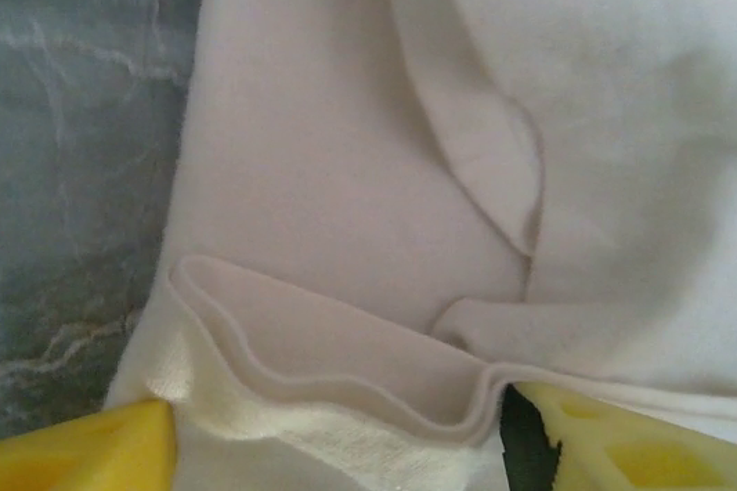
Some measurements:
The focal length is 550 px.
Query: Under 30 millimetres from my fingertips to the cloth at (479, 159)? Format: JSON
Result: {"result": false}
